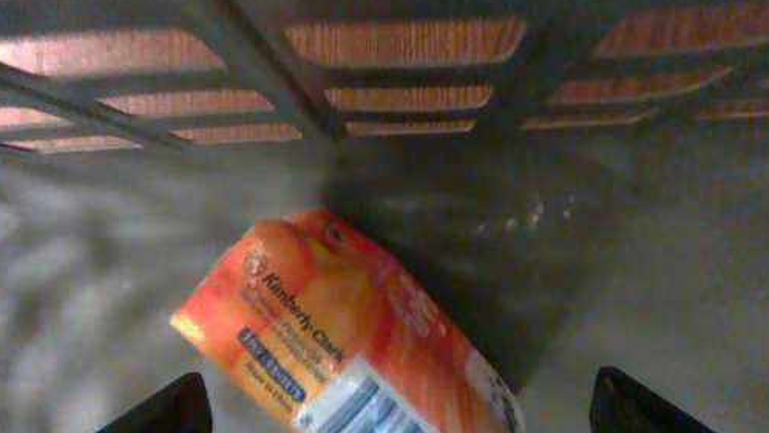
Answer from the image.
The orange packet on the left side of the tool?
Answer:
yep
